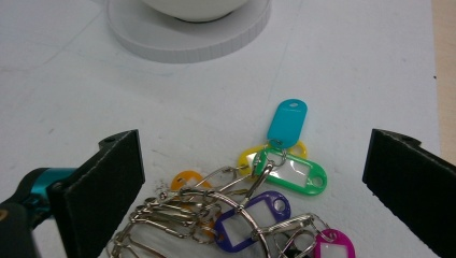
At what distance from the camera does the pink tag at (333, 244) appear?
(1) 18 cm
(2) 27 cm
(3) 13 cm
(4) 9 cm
(3)
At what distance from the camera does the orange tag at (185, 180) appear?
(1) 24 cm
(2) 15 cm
(2)
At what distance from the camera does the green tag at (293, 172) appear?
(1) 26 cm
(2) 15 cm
(2)
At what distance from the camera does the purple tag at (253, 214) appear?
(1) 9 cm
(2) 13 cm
(2)
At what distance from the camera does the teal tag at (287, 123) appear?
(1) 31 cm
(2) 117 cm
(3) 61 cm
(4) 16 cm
(4)
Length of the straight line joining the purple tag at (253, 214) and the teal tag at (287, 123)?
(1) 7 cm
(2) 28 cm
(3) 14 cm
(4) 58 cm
(1)
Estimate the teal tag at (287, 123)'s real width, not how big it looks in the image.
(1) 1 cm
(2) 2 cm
(2)
